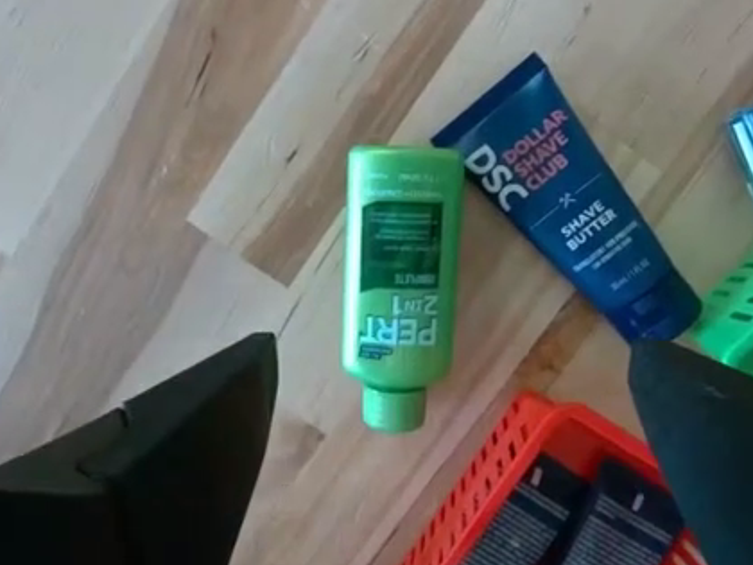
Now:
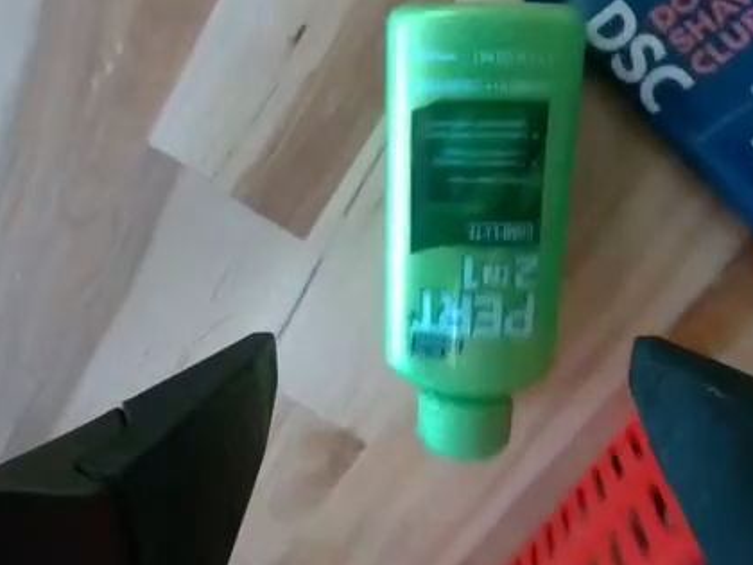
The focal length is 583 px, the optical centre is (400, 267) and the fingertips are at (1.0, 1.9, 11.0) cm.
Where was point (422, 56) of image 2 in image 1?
[368, 175]
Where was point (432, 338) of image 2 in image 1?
[373, 346]
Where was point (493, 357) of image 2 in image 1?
[412, 359]
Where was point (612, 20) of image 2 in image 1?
[481, 156]
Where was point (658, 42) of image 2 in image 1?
[508, 170]
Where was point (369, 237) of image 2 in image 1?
[332, 284]
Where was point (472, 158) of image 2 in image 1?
[398, 235]
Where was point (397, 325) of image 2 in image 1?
[350, 340]
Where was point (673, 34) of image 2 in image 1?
[516, 166]
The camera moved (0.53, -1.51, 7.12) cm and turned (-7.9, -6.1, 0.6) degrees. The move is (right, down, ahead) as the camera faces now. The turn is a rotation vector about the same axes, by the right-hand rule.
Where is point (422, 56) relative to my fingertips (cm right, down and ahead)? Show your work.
Same point in image 1: (368, 175)
Lens distortion: small
Without the rotation = (368, 175) rotated by (7.9, 6.1, -0.6) degrees = (429, 90)
Shift in y = 90 − 56 = 34 px
Pixels from centre = 90 − 267 = -177 px
Depth = (focal length × move down − pixels from centre × move ahead) / shift = (583 × (-1.51) − (-177) × 7.12) / 34 = (-880.33 − (-1260.24)) / 34 = 379.91 / 34 = 11.2 cm
Right of the camera = (x − centre x) × depth / focal length = (422 − 400) × 11.2 / 583 = 0.4 cm
Down from the camera = (y − centre y) × depth / focal length = (56 − 267) × 11.2 / 583 = -4.1 cm
Offset = (right, down, depth) − fingertips = (0.4, -4.1, 11.2) − (1.0, 1.9, 11.0) = (-0.6, -6.0, 0.2) cm
Between the fingers? no
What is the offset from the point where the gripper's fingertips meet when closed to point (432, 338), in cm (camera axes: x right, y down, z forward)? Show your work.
Same point in image 1: (373, 346)
Lens distortion: small
Without the rotation = (373, 346) rotated by (7.9, 6.1, -0.6) degrees = (436, 265)
Shift in y = 265 − 338 = -73 px
Pixels from centre = 265 − 267 = -2 px
Depth = (focal length × move down − pixels from centre × move ahead) / shift = (583 × (-1.51) − (-2) × 7.12) / (-73) = (-880.33 − (-14.24)) / (-73) = -866.09 / (-73) = 11.9 cm
Right of the camera = (x − centre x) × depth / focal length = (432 − 400) × 11.9 / 583 = 0.7 cm
Down from the camera = (y − centre y) × depth / focal length = (338 − 267) × 11.9 / 583 = 1.4 cm
Offset = (right, down, depth) − fingertips = (0.7, 1.4, 11.9) − (1.0, 1.9, 11.0) = (-0.3, -0.5, 0.9) cm
Between the fingers? maybe
